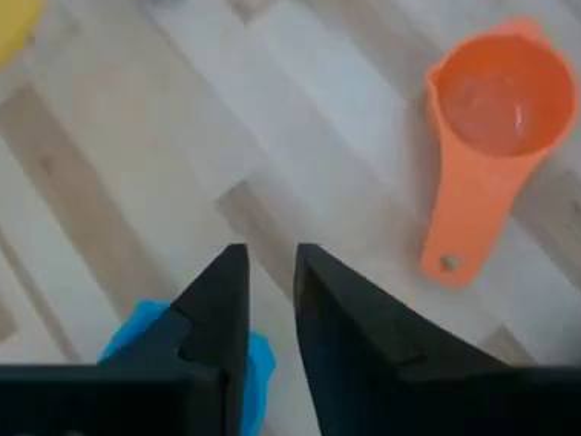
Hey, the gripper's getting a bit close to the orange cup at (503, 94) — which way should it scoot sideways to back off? left
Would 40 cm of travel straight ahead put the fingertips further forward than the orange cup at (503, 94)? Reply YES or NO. YES.
